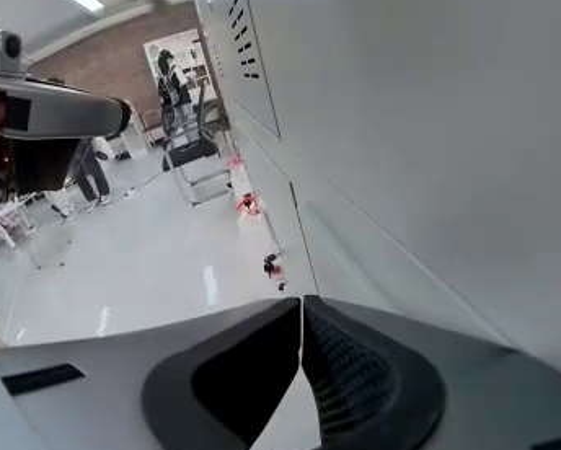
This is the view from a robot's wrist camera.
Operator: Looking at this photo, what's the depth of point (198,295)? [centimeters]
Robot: 138.1
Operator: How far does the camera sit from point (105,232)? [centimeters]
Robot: 210.7
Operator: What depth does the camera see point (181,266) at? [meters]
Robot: 1.579
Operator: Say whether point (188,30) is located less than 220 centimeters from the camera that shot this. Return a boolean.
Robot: False
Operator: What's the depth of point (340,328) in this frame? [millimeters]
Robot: 89
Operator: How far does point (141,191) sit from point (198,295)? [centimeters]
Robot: 163.8
